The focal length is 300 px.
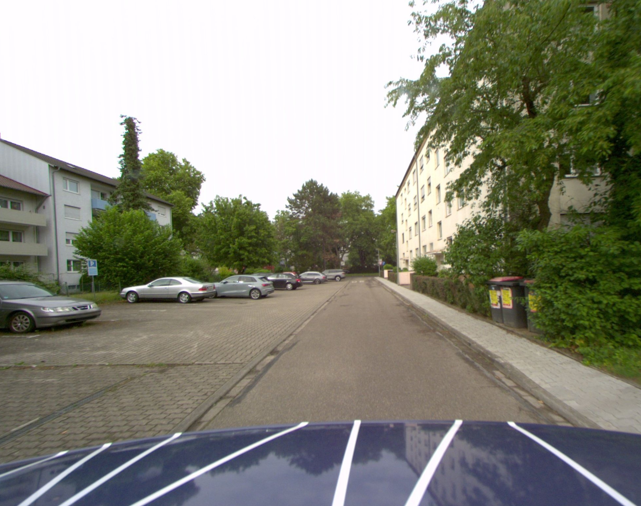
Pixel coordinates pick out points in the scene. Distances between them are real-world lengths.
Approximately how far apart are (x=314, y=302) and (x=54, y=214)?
3099 centimetres

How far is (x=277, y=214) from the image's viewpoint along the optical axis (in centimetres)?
7158

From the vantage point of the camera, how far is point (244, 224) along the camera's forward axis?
3352 cm

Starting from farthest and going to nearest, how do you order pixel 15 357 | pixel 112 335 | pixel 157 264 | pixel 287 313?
1. pixel 157 264
2. pixel 287 313
3. pixel 112 335
4. pixel 15 357

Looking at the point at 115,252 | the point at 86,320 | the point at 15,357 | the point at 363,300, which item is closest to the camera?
the point at 15,357

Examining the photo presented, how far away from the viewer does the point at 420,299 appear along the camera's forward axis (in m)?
13.3

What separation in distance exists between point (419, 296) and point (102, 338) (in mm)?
12172

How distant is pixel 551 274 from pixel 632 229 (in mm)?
1745

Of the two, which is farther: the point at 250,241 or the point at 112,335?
the point at 250,241

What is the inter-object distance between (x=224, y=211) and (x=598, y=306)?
34.1 m

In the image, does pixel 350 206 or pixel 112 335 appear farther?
pixel 350 206

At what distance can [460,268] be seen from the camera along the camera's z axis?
7.37 metres

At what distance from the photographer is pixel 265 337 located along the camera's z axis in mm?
7760

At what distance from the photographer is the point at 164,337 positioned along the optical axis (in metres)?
8.58

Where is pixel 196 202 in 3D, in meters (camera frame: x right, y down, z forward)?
(-22.43, -9.14, 59.94)

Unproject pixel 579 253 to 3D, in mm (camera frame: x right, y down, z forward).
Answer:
(3962, -7, 4091)

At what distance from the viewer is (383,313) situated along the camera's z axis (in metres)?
10.6

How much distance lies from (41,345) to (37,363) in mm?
2056

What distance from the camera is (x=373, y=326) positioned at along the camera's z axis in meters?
8.36

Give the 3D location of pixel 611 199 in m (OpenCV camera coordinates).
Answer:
(4.74, -0.88, 4.35)

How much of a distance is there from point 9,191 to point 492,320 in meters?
40.1

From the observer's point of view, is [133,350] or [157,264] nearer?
[133,350]

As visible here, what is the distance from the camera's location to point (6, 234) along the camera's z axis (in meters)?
30.7
